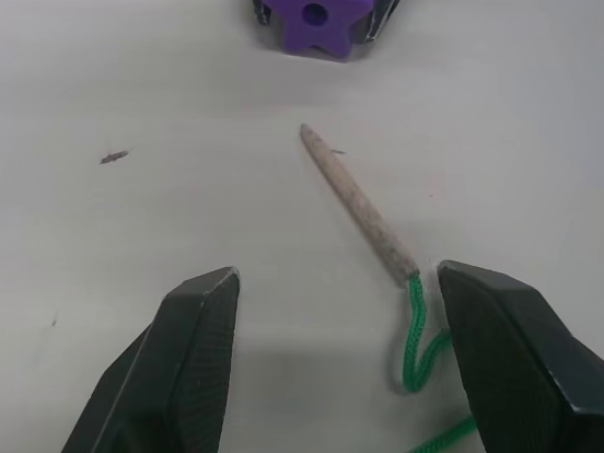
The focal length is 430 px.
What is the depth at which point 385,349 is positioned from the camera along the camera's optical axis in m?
0.096

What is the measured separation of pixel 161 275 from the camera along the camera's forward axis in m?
0.100

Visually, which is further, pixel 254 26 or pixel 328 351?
pixel 254 26

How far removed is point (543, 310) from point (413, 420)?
0.122ft

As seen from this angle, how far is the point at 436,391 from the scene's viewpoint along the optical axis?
9.2cm

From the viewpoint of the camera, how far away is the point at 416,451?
3.39 inches

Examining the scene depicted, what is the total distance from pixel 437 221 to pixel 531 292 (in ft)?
0.126

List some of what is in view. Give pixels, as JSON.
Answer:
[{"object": "lace", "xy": [416, 338]}]

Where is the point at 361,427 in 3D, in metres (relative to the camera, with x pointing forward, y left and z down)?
(0.088, -0.012, 0.042)

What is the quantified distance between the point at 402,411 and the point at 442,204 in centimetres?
5.2

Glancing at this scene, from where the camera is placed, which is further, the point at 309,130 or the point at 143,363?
the point at 309,130

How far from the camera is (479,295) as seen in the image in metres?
0.077

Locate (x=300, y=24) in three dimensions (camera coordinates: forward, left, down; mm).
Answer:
(125, 1, -58)

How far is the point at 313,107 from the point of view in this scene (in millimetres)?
126

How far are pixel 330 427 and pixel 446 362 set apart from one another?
1.15 inches

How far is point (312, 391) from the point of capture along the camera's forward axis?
0.091m

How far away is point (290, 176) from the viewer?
11.5 centimetres

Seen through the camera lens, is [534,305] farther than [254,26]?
No
